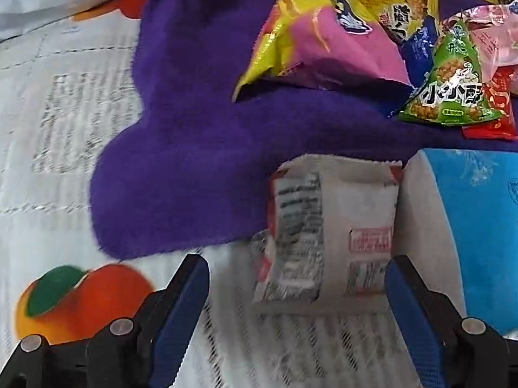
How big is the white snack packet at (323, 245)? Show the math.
Physical size ≈ 6.6 cm
Edges: (317, 311), (332, 156)
Size in the image = √((332 − 317)² + (311 − 156)²) = 156 px
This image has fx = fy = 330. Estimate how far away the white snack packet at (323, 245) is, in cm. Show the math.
Distance = focal length × physical size / size in the image = 330 × 6.6 / 156 = 14.0 cm
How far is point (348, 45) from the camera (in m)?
0.146
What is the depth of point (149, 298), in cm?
8.6
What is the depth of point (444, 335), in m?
0.070
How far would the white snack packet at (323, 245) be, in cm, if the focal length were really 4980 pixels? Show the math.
Distance = focal length × physical size / size in the image = 4980 × 6.6 / 156 = 210.7 cm
